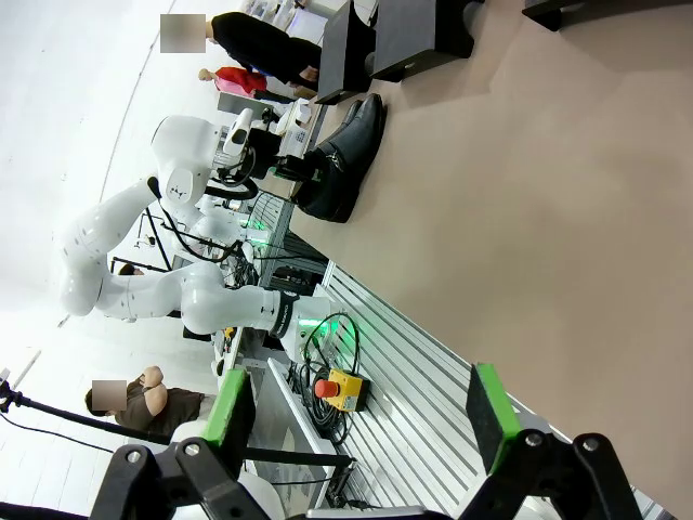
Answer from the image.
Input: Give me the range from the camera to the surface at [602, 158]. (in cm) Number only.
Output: 28.6
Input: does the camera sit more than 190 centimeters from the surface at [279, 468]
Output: nope
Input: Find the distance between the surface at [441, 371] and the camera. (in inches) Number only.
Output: 24.3
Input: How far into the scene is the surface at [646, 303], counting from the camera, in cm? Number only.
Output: 22.7
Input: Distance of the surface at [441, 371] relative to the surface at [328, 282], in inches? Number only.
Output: 22.3
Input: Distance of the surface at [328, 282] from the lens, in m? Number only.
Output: 1.129
